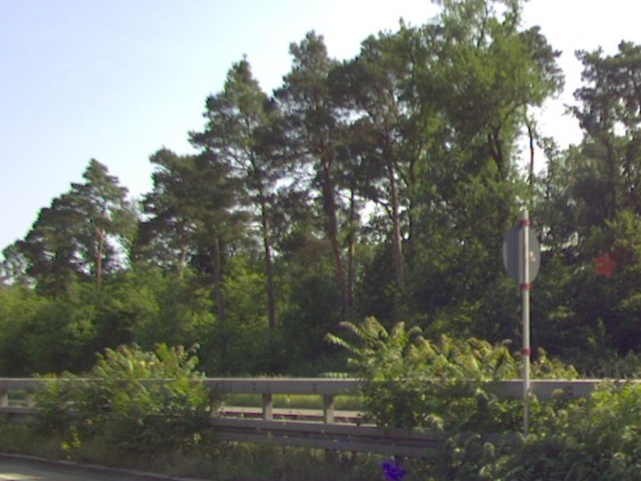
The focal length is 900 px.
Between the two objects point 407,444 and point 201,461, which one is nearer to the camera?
point 407,444

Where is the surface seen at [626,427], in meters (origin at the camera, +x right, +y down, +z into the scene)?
(2.58, 1.52, 7.24)

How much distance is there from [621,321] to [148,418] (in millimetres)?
28861

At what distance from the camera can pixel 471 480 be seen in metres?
8.32

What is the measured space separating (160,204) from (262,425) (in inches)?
2148

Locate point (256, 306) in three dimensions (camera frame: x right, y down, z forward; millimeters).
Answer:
(-4612, 4859, 69663)

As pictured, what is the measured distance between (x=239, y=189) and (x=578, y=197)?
3085 centimetres

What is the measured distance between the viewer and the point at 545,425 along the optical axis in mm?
8594

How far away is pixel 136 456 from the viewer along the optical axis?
1308 cm

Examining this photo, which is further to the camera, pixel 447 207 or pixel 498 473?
pixel 447 207

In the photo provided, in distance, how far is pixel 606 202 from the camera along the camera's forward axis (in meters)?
75.3

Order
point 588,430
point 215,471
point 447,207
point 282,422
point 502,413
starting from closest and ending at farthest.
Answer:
point 588,430
point 502,413
point 215,471
point 282,422
point 447,207

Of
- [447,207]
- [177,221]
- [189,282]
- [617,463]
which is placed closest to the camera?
[617,463]

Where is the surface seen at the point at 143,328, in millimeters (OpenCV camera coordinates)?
(-12335, 6251, 67855)

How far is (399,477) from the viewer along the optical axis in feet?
30.9

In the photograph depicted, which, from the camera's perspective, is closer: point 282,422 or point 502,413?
point 502,413

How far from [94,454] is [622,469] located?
9549 mm

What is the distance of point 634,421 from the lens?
7038 millimetres

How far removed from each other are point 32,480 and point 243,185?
43.8 m

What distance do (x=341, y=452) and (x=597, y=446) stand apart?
377cm

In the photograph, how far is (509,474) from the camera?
7647 mm

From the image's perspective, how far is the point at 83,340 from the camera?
7506 centimetres

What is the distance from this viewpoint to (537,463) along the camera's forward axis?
25.5ft
